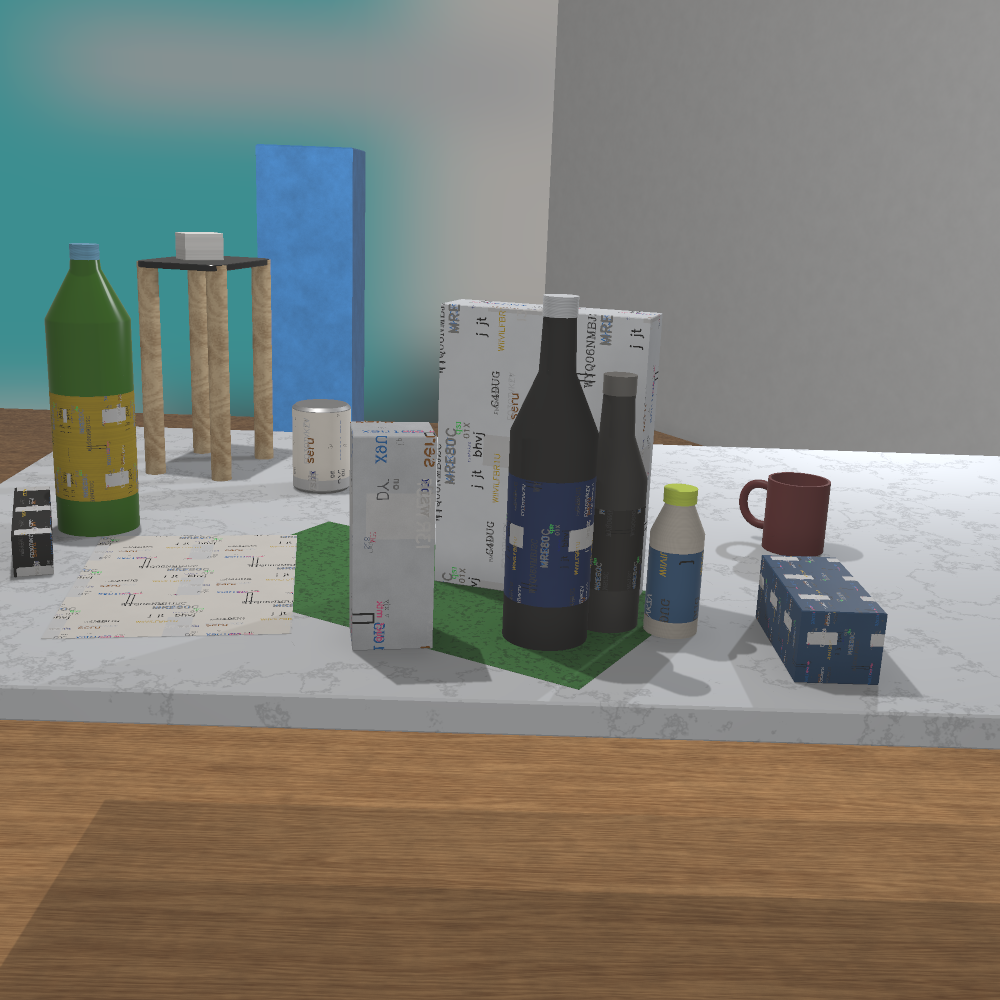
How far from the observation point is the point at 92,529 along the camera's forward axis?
1.274m

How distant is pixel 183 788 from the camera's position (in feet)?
7.330

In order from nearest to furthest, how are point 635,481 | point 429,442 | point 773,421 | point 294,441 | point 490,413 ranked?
1. point 429,442
2. point 635,481
3. point 490,413
4. point 294,441
5. point 773,421

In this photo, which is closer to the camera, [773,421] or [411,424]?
[411,424]

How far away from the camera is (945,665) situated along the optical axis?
101.3 cm

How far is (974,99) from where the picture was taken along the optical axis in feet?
13.138

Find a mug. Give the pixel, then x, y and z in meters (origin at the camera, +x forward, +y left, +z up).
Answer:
(791, 512), at (1.288, -0.322, -0.014)

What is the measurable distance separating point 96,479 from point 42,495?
0.215ft

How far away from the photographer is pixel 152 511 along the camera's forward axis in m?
1.380

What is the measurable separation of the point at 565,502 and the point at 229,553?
1.419ft

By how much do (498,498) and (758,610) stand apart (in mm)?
268

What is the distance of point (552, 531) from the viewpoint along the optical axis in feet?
3.222

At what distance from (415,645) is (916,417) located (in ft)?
12.297

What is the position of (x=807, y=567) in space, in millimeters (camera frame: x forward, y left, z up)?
(1059, -279, -61)

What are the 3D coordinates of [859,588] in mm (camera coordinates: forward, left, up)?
(1008, -310, -76)

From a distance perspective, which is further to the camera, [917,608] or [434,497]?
[917,608]

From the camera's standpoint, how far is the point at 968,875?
204.5 centimetres

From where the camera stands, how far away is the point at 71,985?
66.33 inches
